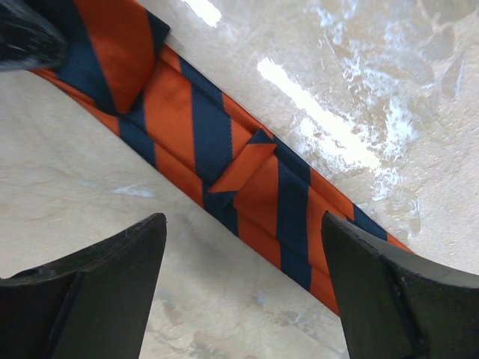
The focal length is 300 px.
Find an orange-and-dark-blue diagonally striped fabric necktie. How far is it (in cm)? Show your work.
Pixel: (185, 126)
Opposite edges: (170, 181), (234, 102)
Apparent size = √((234 - 170)² + (181 - 102)²) = 102 px
Actual size ≈ 5.5 cm
Distance from the camera = focal length × actual size / apparent size = 300 × 5.5 / 102 = 16.2 cm
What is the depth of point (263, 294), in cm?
18.7
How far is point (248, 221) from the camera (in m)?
0.17
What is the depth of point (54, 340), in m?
0.07
